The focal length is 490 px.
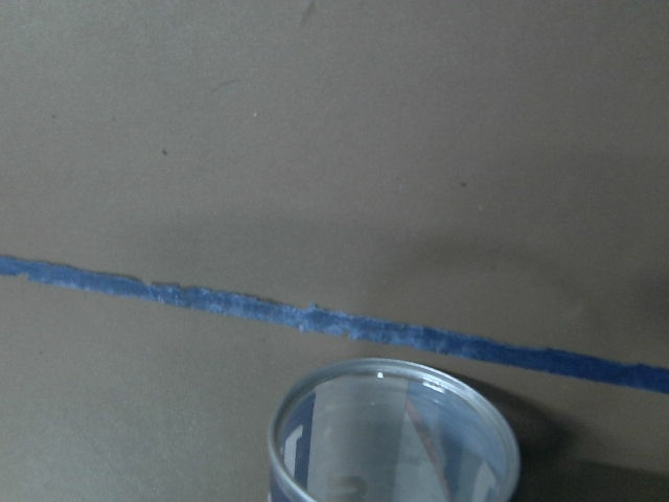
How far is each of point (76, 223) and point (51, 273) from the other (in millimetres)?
28

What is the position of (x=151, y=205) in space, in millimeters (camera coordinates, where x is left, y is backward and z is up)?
(71, -188, 19)

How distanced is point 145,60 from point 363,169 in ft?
0.282

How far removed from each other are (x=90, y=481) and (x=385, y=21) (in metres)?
0.247

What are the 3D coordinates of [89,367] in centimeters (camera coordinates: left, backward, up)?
(11.0, -21.8, -5.1)

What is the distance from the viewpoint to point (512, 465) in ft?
0.560

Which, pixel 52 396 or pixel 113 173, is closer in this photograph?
pixel 113 173

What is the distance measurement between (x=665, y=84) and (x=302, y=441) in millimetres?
167

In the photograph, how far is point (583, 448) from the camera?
0.181 metres

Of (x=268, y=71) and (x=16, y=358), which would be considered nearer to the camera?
(x=268, y=71)

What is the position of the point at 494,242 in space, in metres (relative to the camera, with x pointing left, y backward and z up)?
(-0.054, -0.166, 0.004)

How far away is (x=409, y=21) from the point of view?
0.496 ft

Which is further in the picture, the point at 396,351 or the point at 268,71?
the point at 396,351

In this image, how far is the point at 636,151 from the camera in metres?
0.149

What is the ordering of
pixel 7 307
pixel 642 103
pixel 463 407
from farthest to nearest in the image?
pixel 7 307 > pixel 463 407 > pixel 642 103

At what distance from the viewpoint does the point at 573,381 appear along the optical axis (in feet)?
0.572

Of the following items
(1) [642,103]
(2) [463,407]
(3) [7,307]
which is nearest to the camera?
(1) [642,103]

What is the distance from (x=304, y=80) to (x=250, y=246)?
63 mm

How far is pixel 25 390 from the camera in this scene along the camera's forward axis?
0.755ft

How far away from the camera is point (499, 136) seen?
0.155 meters

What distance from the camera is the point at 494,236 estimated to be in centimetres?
16.5

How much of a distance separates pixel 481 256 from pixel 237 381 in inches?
4.37

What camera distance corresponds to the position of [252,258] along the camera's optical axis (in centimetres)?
18.6
